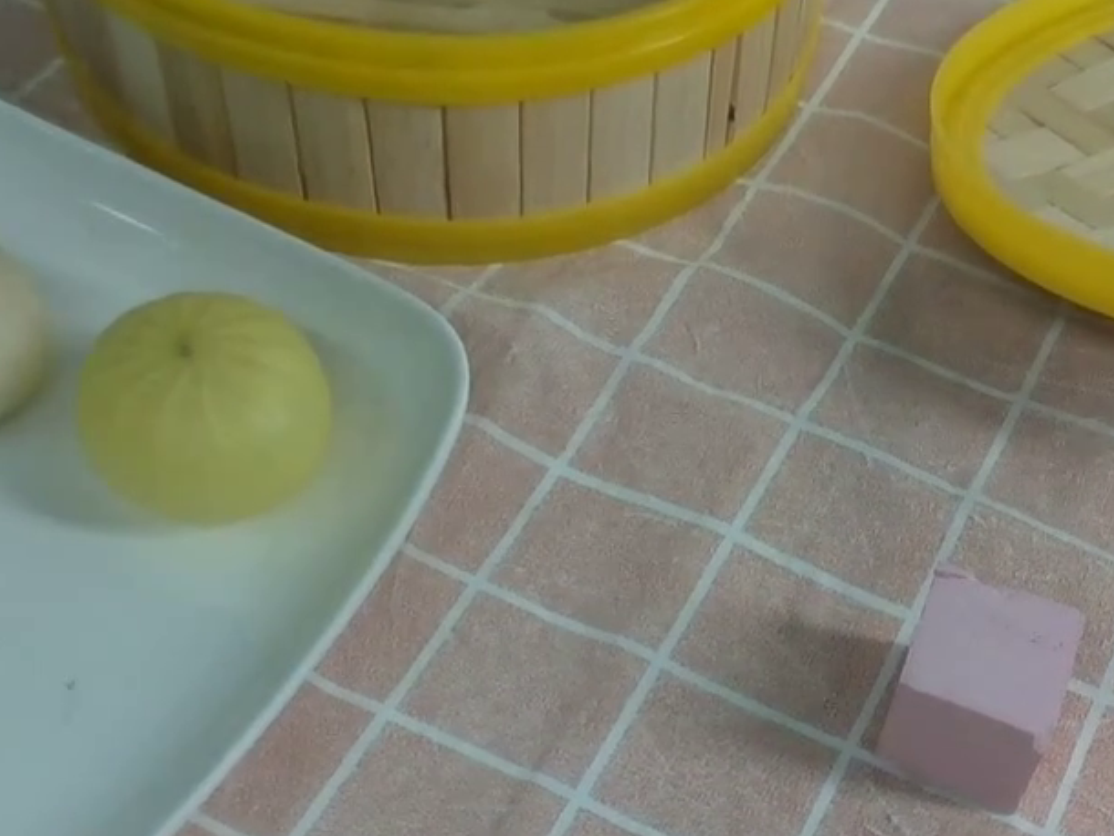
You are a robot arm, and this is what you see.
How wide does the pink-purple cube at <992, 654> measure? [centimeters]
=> I'd put it at 3.4 centimeters.
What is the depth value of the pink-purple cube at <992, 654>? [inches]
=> About 14.1 inches.
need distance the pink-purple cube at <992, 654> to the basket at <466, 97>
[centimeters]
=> It comes to 19.2 centimeters.
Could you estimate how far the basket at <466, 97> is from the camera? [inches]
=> That's 16.2 inches.
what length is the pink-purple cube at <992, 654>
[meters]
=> That's around 0.048 meters.
